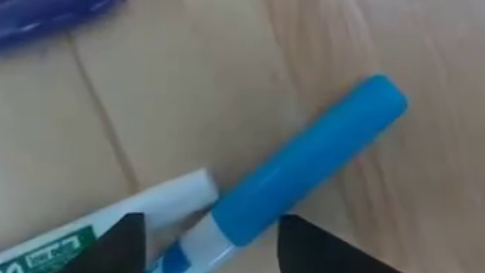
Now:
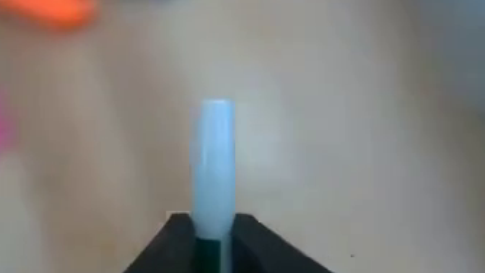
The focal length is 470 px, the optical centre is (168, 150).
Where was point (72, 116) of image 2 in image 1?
out of view
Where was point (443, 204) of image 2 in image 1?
out of view
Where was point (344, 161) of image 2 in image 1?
out of view
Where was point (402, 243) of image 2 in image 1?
out of view
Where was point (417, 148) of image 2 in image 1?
out of view
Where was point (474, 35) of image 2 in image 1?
out of view
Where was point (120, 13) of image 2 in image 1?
out of view
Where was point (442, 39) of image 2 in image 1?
out of view
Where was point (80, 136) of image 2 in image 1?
out of view
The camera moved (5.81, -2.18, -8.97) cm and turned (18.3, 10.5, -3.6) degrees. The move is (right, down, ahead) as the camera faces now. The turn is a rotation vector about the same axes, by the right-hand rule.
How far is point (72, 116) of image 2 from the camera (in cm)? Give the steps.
In image 1: out of view, so can't triangulate
Estimated depth ≈ 20.2 cm
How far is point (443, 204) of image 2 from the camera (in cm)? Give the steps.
In image 1: out of view, so can't triangulate
Estimated depth ≈ 19.8 cm
